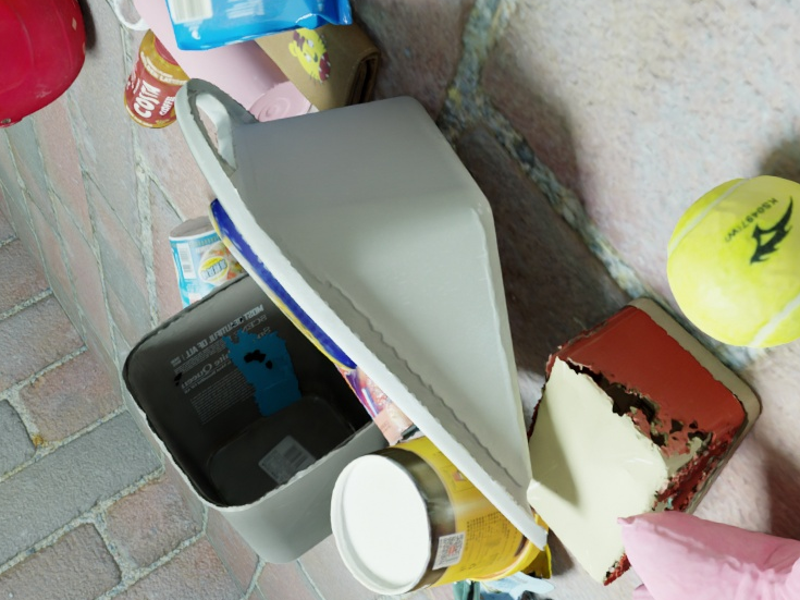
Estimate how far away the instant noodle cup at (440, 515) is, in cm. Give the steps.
Edges: (337, 545), (545, 546)
Physical size ≈ 14.5 cm
Size in pixels = sqrt((545 - 337)^2 + (546 - 545)^2) = 208 px
Focal length ≈ 1000 px
Depth = focal length * physical size / size in pixels = 1000 * 14.5 / 208 = 69.7 cm
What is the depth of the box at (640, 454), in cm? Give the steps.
Edges: (706, 348), (540, 516)
Physical size ≈ 12.7 cm
Size in pixels = sqrt((706 - 540)^2 + (516 - 348)^2) = 236 px
Depth = focal length * physical size / size in pixels = 1000 * 12.7 / 236 = 53.8 cm
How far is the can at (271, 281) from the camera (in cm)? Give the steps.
Edges: (210, 204), (349, 369)
Physical size ≈ 13.9 cm
Size in pixels = sqrt((349 - 210)^2 + (369 - 204)^2) = 216 px
Depth = focal length * physical size / size in pixels = 1000 * 13.9 / 216 = 64.4 cm
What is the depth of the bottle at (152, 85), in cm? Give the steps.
Edges: (162, 44), (137, 123)
Physical size ≈ 7.3 cm
Size in pixels = sqrt((162 - 137)^2 + (123 - 44)^2) = 83 px
Depth = focal length * physical size / size in pixels = 1000 * 7.3 / 83 = 88.0 cm
